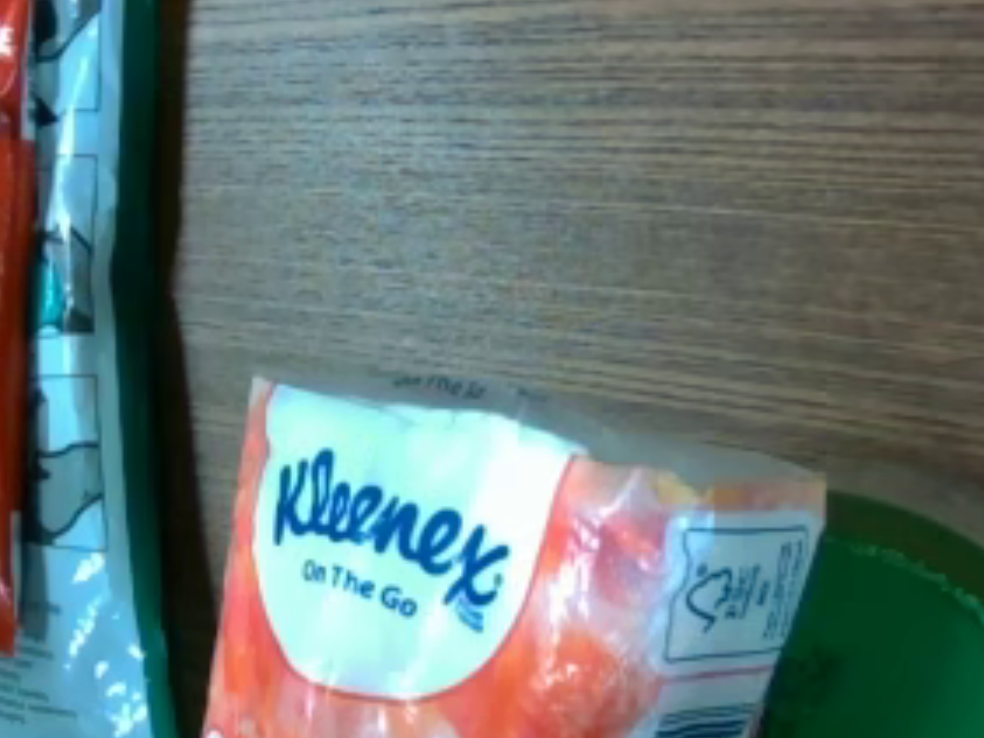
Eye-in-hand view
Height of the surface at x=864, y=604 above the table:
8.2 cm
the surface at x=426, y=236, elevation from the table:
0.0 cm
